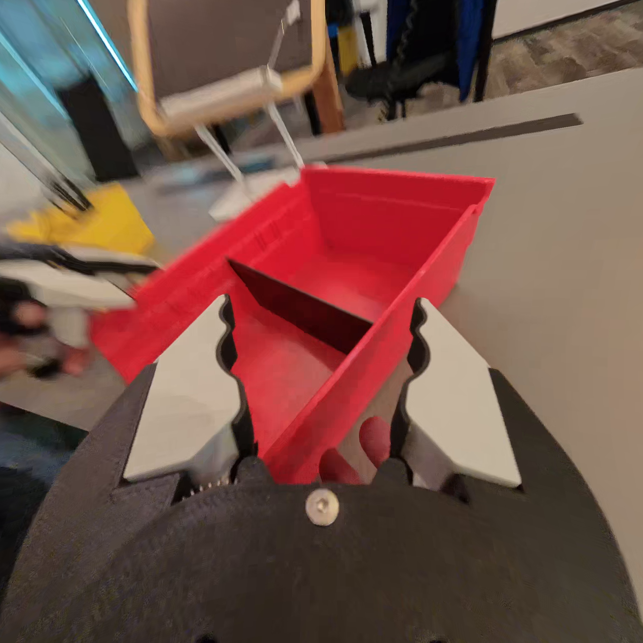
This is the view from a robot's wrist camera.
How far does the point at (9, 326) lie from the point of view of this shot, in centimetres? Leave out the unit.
21
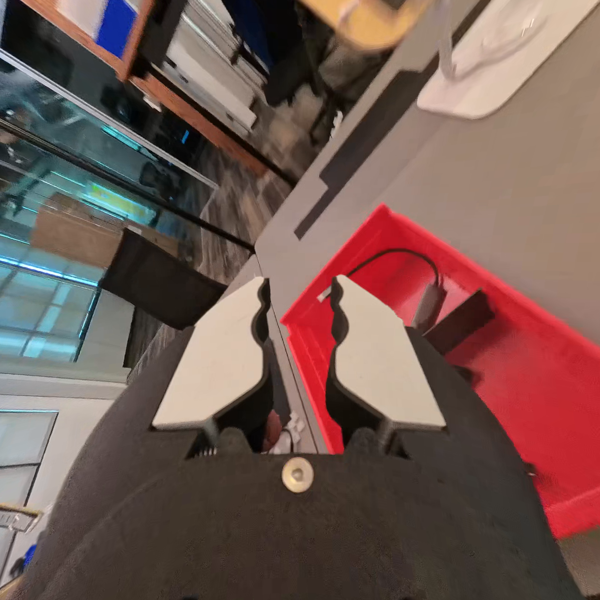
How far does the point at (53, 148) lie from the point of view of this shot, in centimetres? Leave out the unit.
126
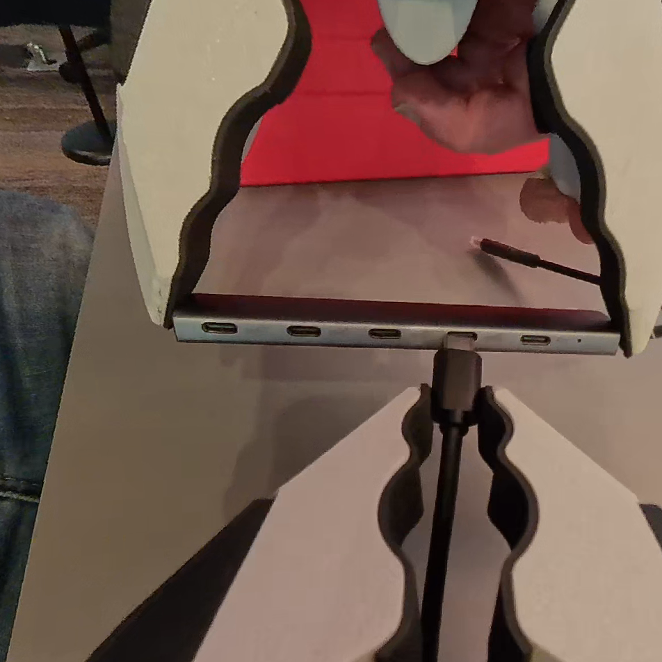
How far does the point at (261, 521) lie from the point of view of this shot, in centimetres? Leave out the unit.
9
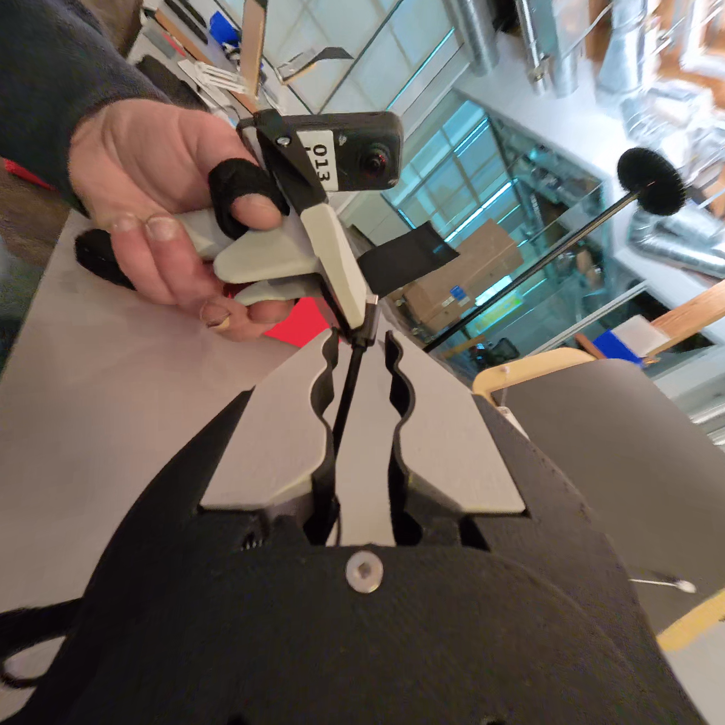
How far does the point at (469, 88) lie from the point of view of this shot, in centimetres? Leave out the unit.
411
